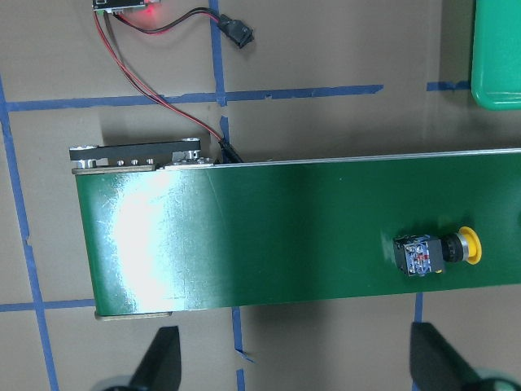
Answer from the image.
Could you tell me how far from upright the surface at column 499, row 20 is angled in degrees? 89°
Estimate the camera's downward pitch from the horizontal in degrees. 77°
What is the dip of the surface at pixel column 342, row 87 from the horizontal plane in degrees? 0°
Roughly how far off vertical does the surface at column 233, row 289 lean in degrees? 88°
